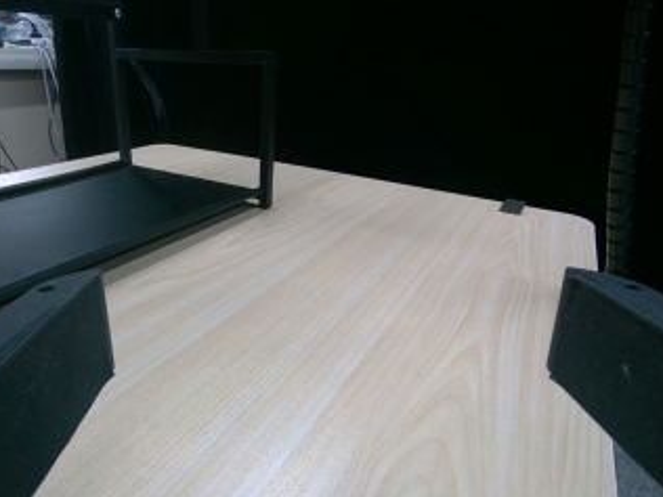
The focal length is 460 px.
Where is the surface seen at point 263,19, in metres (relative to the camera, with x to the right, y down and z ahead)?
(-0.158, -0.530, 1.044)

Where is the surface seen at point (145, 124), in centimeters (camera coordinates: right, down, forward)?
(-55.0, -36.7, 130.6)

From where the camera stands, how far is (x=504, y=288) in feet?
0.941

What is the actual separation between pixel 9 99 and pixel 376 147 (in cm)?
125.5

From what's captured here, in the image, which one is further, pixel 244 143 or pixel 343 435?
pixel 244 143

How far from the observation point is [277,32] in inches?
40.54

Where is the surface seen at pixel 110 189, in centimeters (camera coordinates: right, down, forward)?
(-19.9, -5.3, 39.3)

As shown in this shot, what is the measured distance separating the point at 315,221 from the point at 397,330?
16.4cm

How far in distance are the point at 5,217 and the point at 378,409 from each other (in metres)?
0.308

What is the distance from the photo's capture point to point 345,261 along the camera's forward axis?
306 mm

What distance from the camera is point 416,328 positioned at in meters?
0.236

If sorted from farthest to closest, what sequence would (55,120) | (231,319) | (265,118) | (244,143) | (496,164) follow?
(55,120) → (244,143) → (496,164) → (265,118) → (231,319)

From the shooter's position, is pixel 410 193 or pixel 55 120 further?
pixel 55 120

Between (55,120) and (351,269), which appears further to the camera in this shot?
(55,120)

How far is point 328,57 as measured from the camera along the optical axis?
98.4cm

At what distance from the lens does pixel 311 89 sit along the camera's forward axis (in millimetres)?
1022

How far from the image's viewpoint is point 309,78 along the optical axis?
1.021 meters

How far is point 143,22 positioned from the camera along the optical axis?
1167mm

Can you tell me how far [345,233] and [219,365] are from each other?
7.14 inches

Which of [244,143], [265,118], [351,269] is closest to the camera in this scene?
[351,269]

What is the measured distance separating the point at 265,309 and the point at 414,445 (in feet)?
0.353

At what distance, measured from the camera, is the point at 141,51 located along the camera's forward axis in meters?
0.400

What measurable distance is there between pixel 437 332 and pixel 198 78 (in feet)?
3.761
